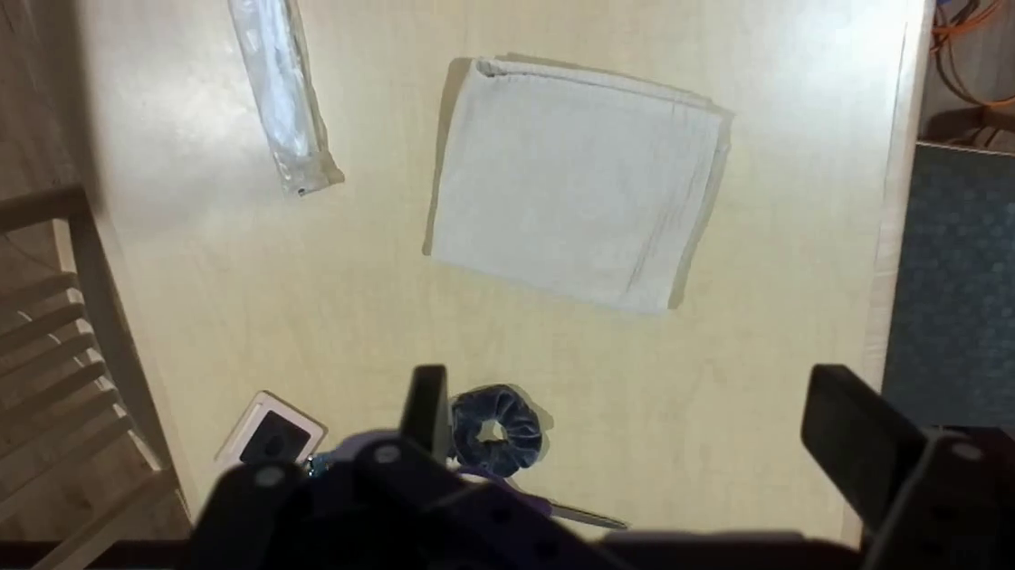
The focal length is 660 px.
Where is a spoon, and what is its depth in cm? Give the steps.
Location: (278, 90)
Opposite edges: (255, 100), (312, 85)
Size in the image = √((312 − 255)² + (100 − 85)²) = 59 px
Physical size ≈ 5.2 cm
Depth = focal length × physical size / size in the image = 660 × 5.2 / 59 = 58.2 cm
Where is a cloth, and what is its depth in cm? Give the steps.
Location: (578, 185)
Opposite edges: (434, 147), (710, 214)
Size in the image = √((710 − 434)² + (214 − 147)²) = 284 px
Physical size ≈ 24.8 cm
Depth = focal length × physical size / size in the image = 660 × 24.8 / 284 = 57.6 cm
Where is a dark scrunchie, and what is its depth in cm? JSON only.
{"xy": [495, 432], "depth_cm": 69.4}
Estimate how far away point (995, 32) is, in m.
1.173
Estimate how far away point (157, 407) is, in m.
0.726
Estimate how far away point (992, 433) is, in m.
0.956
